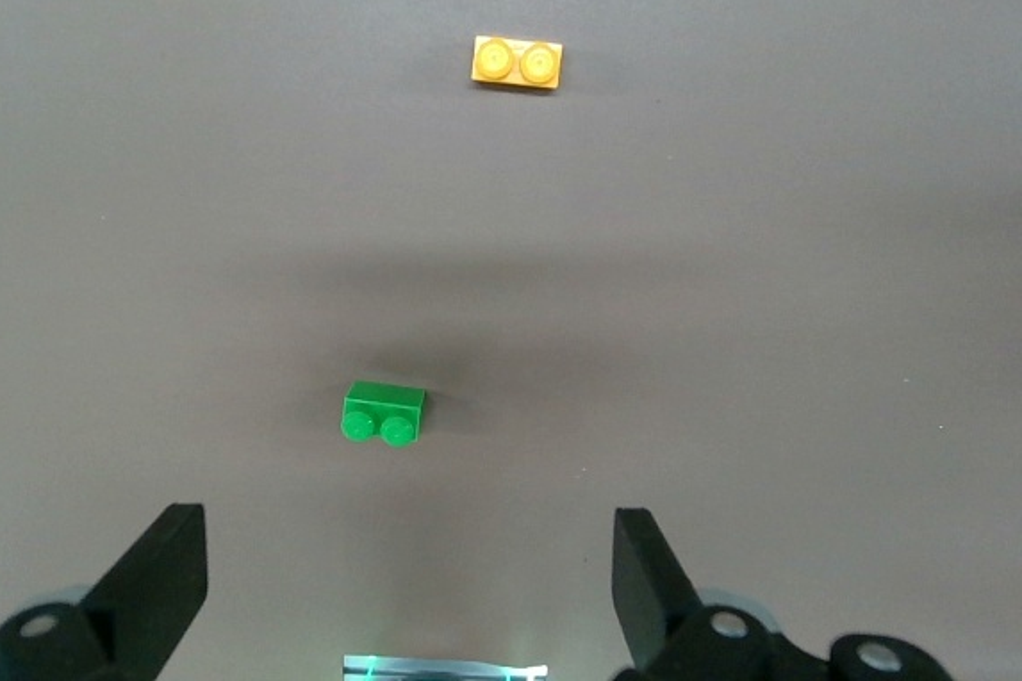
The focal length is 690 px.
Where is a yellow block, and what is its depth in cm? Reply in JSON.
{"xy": [505, 61], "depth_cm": 49.7}
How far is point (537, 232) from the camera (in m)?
0.561
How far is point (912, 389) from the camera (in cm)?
57.5
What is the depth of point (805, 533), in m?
0.612
